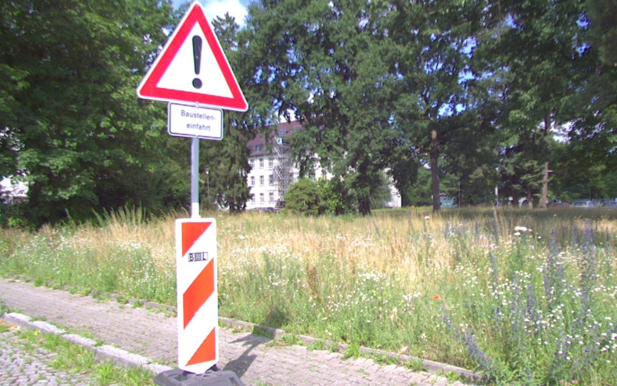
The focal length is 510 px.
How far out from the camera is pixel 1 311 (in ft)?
25.0

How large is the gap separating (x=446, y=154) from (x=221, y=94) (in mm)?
37632

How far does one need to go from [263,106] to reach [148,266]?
44.0 m

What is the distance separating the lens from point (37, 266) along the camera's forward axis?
11236 mm

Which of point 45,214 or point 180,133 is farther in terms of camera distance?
point 180,133

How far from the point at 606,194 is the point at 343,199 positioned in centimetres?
5423

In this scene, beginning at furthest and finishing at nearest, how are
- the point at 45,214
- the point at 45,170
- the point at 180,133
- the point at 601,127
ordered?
the point at 180,133 > the point at 601,127 > the point at 45,214 > the point at 45,170

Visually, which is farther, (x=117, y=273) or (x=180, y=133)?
(x=180, y=133)

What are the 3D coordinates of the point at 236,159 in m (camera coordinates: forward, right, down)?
(62.75, -8.49, -3.86)

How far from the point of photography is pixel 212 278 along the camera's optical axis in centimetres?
720

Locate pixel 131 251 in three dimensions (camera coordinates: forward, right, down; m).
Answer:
(10.26, -3.41, 1.10)

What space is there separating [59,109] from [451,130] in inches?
1220

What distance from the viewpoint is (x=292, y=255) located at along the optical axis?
666cm

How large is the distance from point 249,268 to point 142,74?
4402 mm

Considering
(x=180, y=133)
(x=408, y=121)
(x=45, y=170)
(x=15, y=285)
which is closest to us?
(x=15, y=285)

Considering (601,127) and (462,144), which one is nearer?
(601,127)

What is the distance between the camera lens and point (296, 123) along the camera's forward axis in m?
61.7

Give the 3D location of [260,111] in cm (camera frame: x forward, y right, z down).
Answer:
(5203, -470, -791)

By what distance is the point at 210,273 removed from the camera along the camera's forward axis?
7545 mm

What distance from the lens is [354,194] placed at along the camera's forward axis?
1926 inches

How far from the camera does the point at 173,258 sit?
9.54m

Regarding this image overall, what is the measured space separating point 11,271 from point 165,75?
32.8 feet

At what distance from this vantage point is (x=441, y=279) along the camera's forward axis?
700cm
